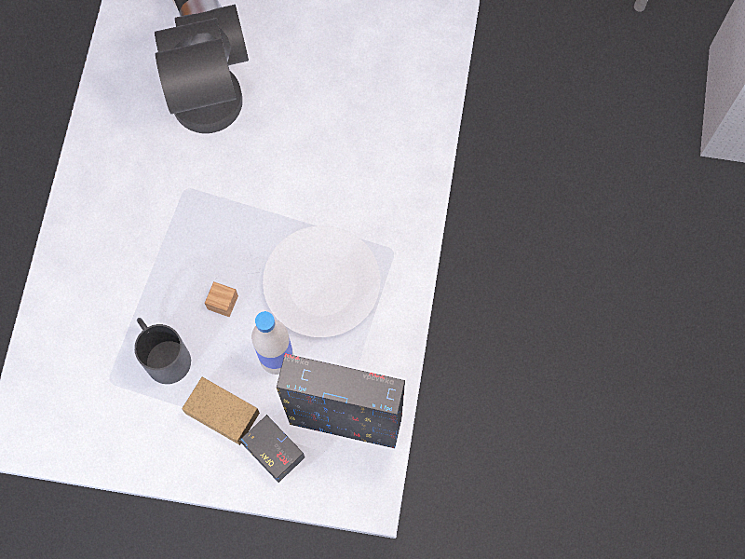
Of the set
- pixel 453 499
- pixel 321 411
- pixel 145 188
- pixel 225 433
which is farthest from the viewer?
pixel 453 499

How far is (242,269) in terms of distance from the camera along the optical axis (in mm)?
2115

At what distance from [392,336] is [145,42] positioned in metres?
0.75

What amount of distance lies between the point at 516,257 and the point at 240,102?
867mm

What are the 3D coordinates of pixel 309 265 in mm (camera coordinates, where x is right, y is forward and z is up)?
(-112, 2112, 26)

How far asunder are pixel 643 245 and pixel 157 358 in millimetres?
1259

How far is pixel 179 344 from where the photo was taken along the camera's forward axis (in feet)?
6.79

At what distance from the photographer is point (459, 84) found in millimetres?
2227

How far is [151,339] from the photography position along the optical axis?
6.653 ft

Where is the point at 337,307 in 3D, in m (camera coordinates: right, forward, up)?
(-0.061, 2.087, -0.050)

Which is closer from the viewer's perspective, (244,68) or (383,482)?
(383,482)

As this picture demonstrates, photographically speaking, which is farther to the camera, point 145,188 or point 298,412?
point 145,188

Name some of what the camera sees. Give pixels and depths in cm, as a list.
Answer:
- box (341, 400): 175.1 cm
- bottle (270, 342): 189.7 cm

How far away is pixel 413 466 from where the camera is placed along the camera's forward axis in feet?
8.61

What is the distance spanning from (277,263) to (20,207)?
3.264 ft

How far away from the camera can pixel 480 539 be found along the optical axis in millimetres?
2574

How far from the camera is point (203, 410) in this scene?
1.99 meters

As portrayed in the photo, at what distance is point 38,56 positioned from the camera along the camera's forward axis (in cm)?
294.8
